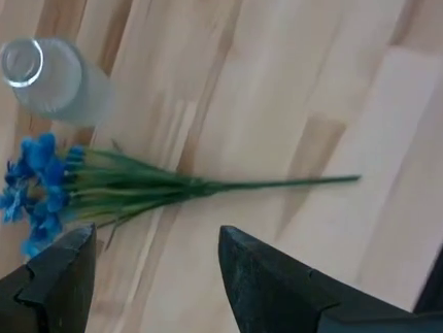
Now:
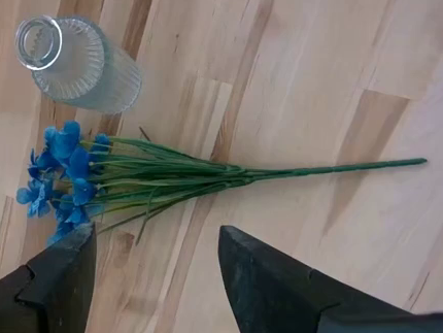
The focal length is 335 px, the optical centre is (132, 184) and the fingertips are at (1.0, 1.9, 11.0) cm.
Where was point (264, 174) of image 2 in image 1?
[224, 186]
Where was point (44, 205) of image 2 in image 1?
[19, 211]
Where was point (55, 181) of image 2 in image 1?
[29, 189]
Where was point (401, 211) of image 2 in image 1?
[340, 222]
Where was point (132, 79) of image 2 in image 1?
[105, 97]
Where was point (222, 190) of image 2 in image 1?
[186, 200]
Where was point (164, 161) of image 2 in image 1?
[134, 172]
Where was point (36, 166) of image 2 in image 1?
[12, 174]
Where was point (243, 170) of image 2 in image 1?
[206, 182]
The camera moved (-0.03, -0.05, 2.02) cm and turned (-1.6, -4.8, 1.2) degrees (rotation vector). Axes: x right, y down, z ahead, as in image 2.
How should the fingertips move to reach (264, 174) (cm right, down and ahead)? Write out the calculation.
In image 1: (224, 186)
Lens distortion: small
Corrected for the turn = (224, 186) rotated by (1.6, 4.8, -1.2) degrees = (255, 174)
Shift in x = 255 − 264 = -9 px, too small to triangulate
Estimated depth ≈ 27.3 cm
Right of the camera = (x − centre x) × depth ÷ focal length = (264 − 132) × 27.3 ÷ 335 = 10.8 cm
Down from the camera = (y − centre y) × depth ÷ focal length = (174 − 184) × 27.3 ÷ 335 = -0.8 cm
From the fingertips = (right, down, depth) − fingertips = (10.8, -0.8, 27.3) − (1.0, 1.9, 11.0) = (9.8, -2.7, 16.3) cm
Would the fingertips close on that exact spot? no
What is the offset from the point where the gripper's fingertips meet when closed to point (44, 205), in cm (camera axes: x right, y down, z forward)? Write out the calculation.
In image 1: (19, 211)
Lens distortion: small
Corrected for the turn = (19, 211) rotated by (1.6, 4.8, -1.2) degrees = (50, 203)
Shift in x = 50 − 44 = 6 px, too small to triangulate
Estimated depth ≈ 30.2 cm
Right of the camera = (x − centre x) × depth ÷ focal length = (44 − 132) × 30.2 ÷ 335 = -7.9 cm
Down from the camera = (y − centre y) × depth ÷ focal length = (205 − 184) × 30.2 ÷ 335 = 1.9 cm
From the fingertips = (right, down, depth) − fingertips = (-7.9, 1.9, 30.2) − (1.0, 1.9, 11.0) = (-8.9, 0.0, 19.2) cm
Would the fingertips close on that exact spot? no
